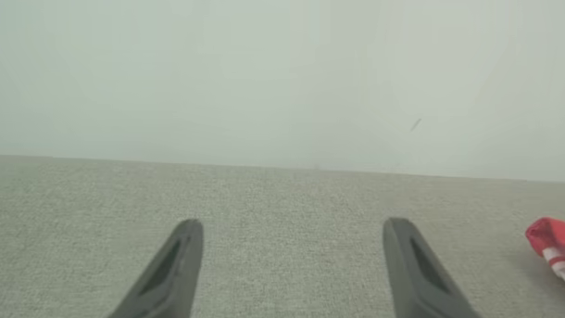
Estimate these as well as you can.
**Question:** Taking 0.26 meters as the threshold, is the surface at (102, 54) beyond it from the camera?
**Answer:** Yes

